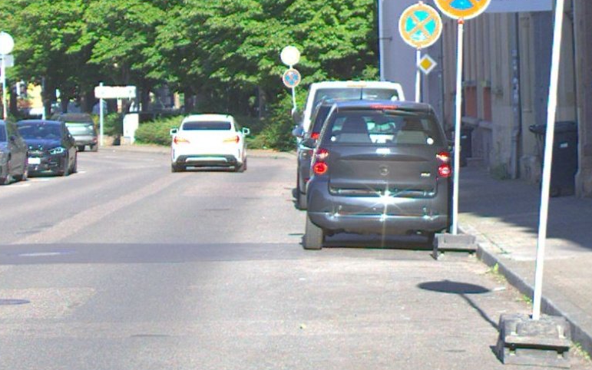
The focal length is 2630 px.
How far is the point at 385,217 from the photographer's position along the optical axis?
26750 mm

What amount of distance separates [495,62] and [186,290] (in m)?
38.9

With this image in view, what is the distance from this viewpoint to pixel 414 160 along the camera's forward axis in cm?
2687

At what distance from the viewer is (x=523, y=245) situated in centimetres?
2472

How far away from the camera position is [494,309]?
19.3m

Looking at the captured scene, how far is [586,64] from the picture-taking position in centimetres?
4030

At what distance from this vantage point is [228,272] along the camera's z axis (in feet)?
77.2

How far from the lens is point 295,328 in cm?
1795

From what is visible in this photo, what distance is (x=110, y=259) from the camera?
25405 mm

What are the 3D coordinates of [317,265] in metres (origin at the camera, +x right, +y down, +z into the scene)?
(0.19, 0.72, 23.79)

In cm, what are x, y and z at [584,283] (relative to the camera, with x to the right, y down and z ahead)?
(221, 75, 2020)

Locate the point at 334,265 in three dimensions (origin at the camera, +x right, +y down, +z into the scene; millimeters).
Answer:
(349, 722, 23789)

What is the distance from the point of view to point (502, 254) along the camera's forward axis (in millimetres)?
25336
